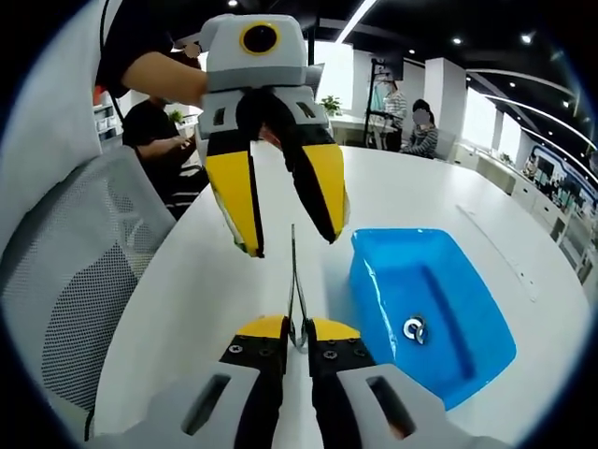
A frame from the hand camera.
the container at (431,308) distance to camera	0.16 metres
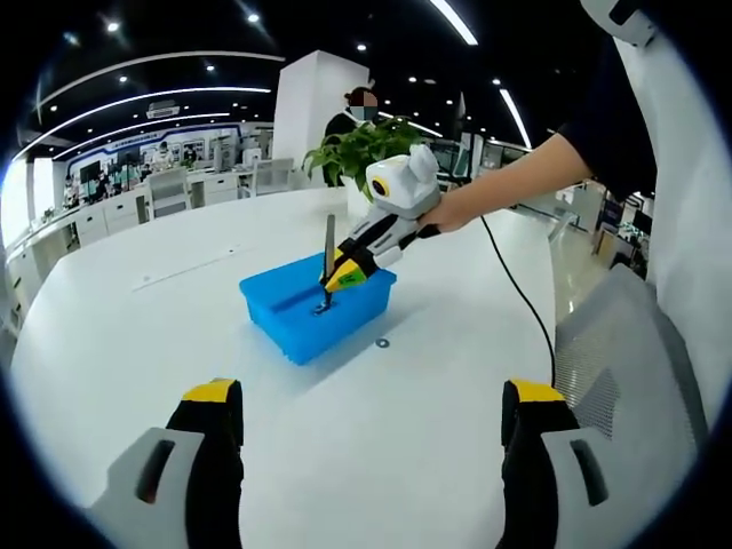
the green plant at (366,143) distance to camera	0.64 metres
